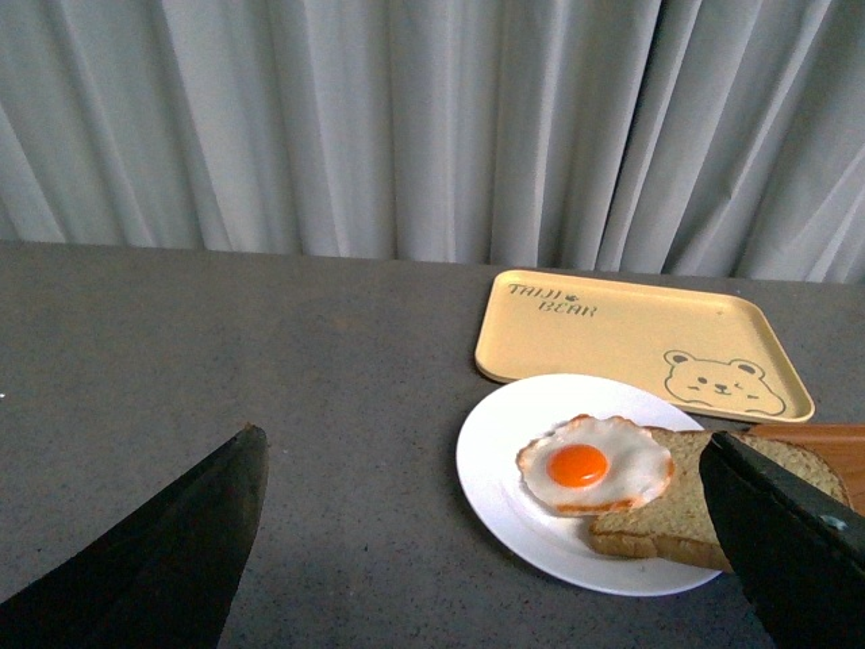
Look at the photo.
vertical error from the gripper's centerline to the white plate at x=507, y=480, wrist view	Down by 22.6 centimeters.
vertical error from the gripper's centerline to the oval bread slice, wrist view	Down by 19.7 centimeters.
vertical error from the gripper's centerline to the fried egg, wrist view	Down by 20.7 centimeters.
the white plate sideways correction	Right by 4.7 centimeters.
